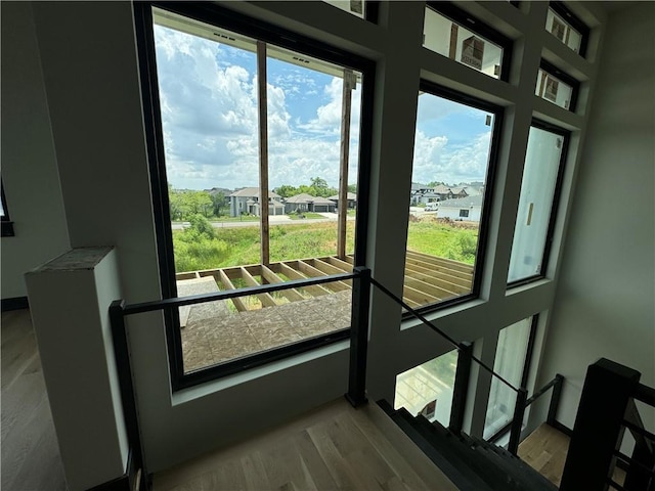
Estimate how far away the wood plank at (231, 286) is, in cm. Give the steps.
Opposite edges: (219, 269), (243, 311)
Physical size ≈ 32.0 cm
Size in the image = √((243 - 219)² + (311 - 269)²) = 48 px
Focal length ≈ 260 px
Distance = focal length × physical size / size in the image = 260 × 32.0 / 48 = 173.3 cm
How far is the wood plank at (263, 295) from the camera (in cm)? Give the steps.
Opposite edges: (245, 266), (273, 306)
Physical size ≈ 40.0 cm
Size in the image = √((273 - 245)² + (306 - 266)²) = 49 px
Distance = focal length × physical size / size in the image = 260 × 40.0 / 49 = 212.2 cm
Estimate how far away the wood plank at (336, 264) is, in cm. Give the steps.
Opposite edges: (319, 258), (352, 269)
Physical size ≈ 34.0 cm
Size in the image = √((352 - 319)² + (269 - 258)²) = 35 px
Distance = focal length × physical size / size in the image = 260 × 34.0 / 35 = 252.6 cm
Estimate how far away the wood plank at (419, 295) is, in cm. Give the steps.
Opposite edges: (403, 291), (440, 300)
Physical size ≈ 37.8 cm
Size in the image = √((440 - 403)² + (300 - 291)²) = 38 px
Distance = focal length × physical size / size in the image = 260 × 37.8 / 38 = 258.6 cm
